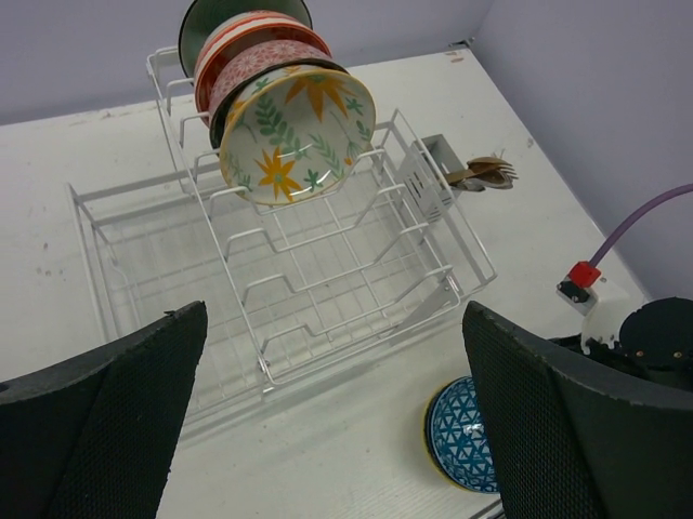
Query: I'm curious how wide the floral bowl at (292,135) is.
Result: Close to 11.7 centimetres.
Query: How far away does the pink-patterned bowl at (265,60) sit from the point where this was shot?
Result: The depth is 27.3 centimetres.
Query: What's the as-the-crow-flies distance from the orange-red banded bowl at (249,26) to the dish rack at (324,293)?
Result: Just about 34.7 centimetres.
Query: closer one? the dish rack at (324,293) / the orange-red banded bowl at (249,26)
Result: The orange-red banded bowl is in front.
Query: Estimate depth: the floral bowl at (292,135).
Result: The camera is 35.4 centimetres from the floral bowl at (292,135).
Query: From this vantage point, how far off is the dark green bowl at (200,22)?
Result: I'd estimate 30.5 centimetres.
